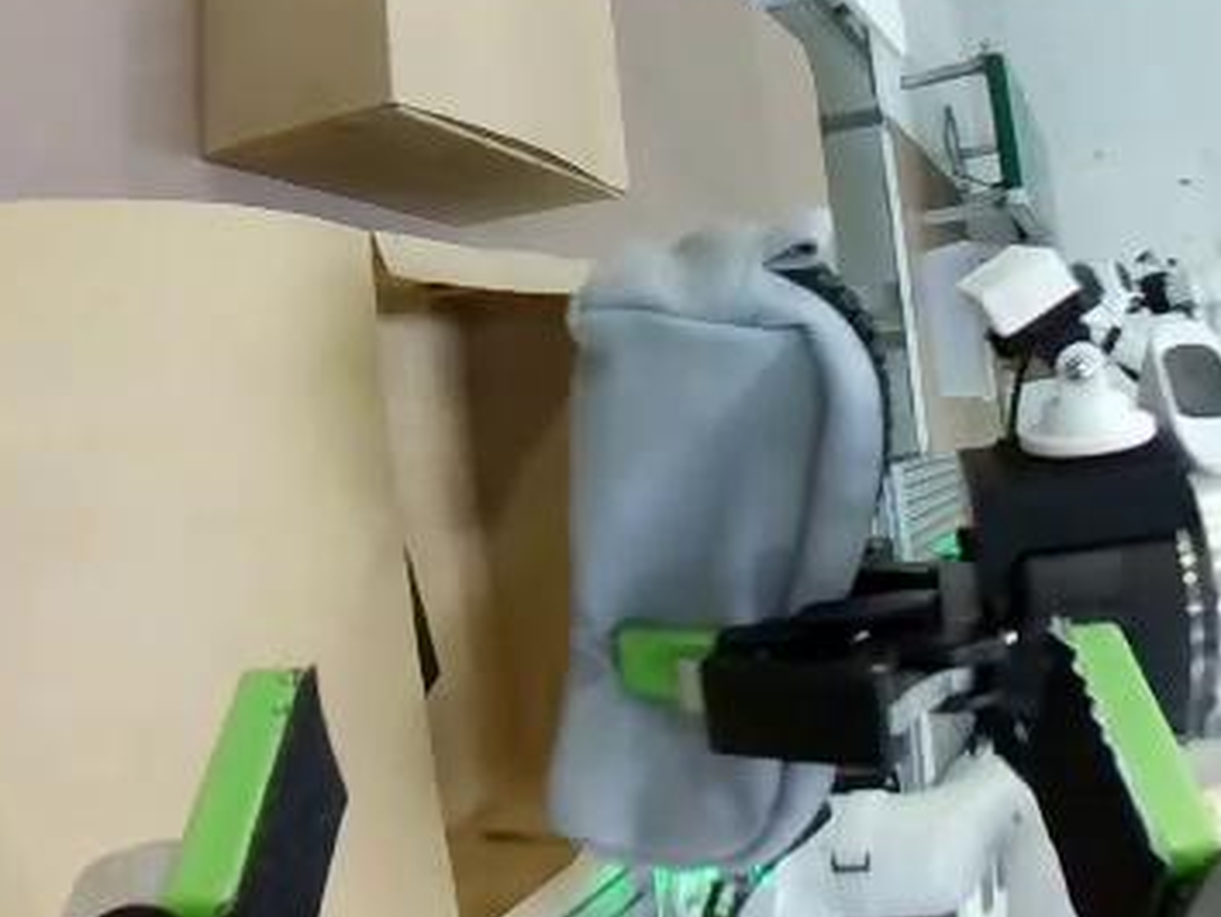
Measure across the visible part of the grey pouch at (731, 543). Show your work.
True size ≈ 8.6 cm
Endpoints: (574, 536), (864, 549)
Size in the image = √((864 - 574)² + (549 - 536)²) = 290 px
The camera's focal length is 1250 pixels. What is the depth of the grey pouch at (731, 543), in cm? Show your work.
Distance from the camera = focal length × true size / size in the image = 1250 × 8.6 / 290 = 37.1 cm
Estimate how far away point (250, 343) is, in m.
0.320
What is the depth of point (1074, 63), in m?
3.448
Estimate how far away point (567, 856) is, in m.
0.453
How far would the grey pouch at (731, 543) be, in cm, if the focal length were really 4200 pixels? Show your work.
Distance from the camera = focal length × true size / size in the image = 4200 × 8.6 / 290 = 124.6 cm
